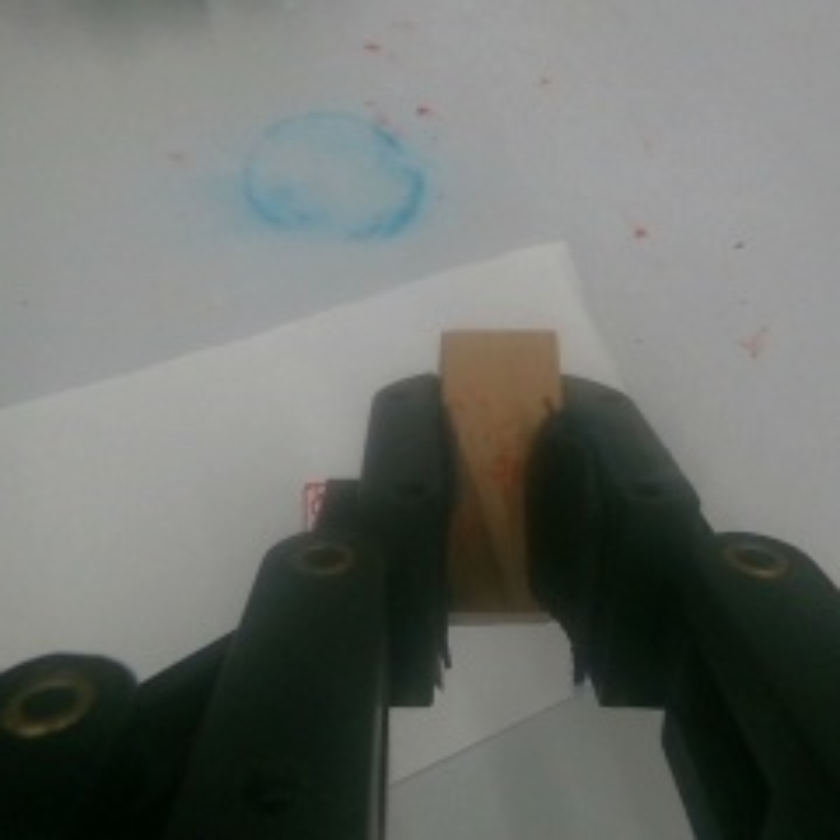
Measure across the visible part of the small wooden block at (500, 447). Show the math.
Actual span ≈ 4.0 cm
Edge pixels: (500, 330), (500, 617)
Span in the image = 617 - 330 = 287 px
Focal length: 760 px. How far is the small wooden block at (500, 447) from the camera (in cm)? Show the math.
Distance = focal length · actual span / span in the image = 760 · 4.0 / 287 = 10.6 cm
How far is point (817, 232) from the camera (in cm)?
21.9
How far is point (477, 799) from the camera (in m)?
0.146
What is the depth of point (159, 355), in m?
0.178
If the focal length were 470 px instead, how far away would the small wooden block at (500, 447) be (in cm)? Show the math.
Distance = focal length · actual span / span in the image = 470 · 4.0 / 287 = 6.6 cm
